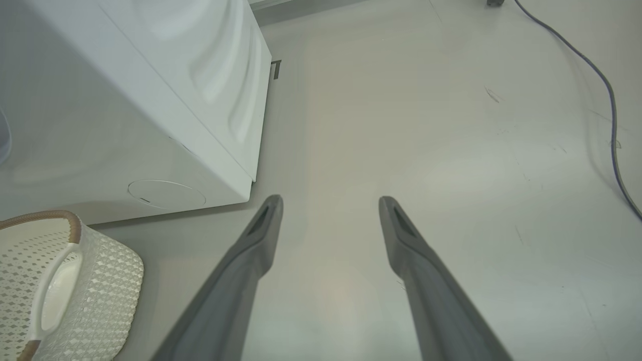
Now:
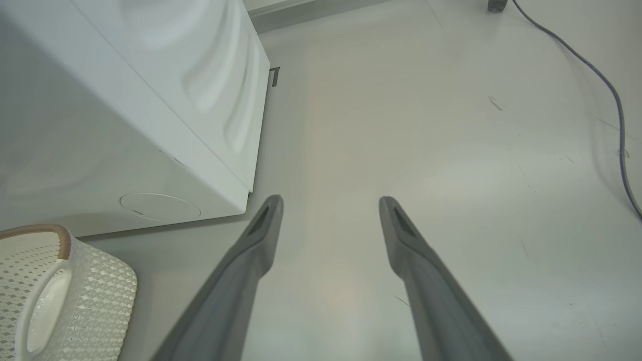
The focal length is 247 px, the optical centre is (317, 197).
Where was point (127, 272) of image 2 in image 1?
[134, 258]
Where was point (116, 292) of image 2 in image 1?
[124, 276]
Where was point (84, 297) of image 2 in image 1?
[94, 280]
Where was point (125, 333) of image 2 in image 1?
[133, 316]
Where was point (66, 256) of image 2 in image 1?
[77, 241]
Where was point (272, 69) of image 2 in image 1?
[273, 62]
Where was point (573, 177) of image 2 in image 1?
[566, 168]
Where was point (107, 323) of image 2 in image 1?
[115, 306]
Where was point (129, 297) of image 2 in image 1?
[136, 282]
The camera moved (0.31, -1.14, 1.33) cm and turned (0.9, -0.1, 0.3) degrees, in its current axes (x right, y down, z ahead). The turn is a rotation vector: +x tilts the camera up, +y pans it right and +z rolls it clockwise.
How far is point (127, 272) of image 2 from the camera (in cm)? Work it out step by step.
Same point in image 1: (134, 258)
Lens distortion: small
Without the rotation = (134, 258) rotated by (-0.9, 0.1, -0.3) degrees = (134, 263)
Disparity in y = 263 − 272 = -9 px, too small to triangulate
Estimated depth ≈ 41.3 cm
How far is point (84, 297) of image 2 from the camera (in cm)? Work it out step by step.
Same point in image 1: (94, 280)
Lens distortion: small
Without the rotation = (94, 280) rotated by (-0.9, 0.1, -0.3) degrees = (94, 285)
Disparity in y = 285 − 297 = -12 px
Pixels from centre = 285 − 197 = 88 px
Depth = (focal length × move down − pixels from centre × move ahead) / disparity = (247 × (-1.14) − 88 × 1.33) / (-12) = (-281.58 − 117.04) / (-12) = -398.62 / (-12) = 33.2 cm
